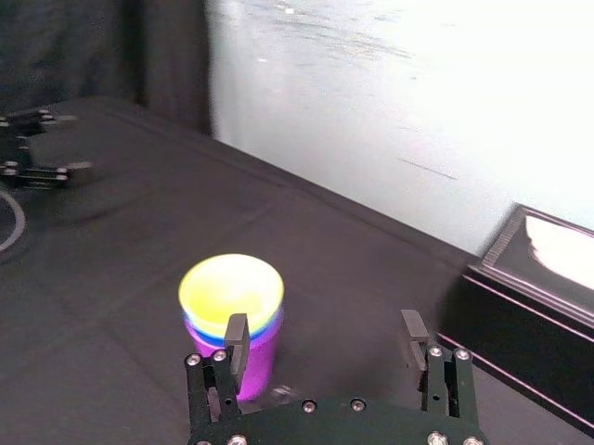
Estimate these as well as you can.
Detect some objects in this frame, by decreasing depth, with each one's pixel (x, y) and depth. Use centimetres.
black box: [524, 311]; 26.4 cm
stacked plastic cup: [220, 286]; 24.4 cm

